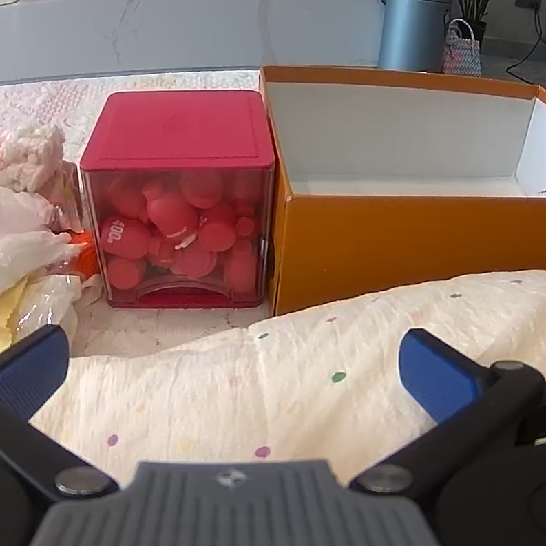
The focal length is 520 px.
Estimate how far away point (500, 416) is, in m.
0.065
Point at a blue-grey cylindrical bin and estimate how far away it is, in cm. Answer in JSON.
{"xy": [417, 3], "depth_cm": 159.9}
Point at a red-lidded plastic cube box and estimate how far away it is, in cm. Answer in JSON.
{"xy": [176, 169], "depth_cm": 28.8}
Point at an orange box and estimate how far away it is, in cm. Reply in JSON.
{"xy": [406, 177], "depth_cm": 48.3}
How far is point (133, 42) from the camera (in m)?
1.781
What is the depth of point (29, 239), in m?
0.287
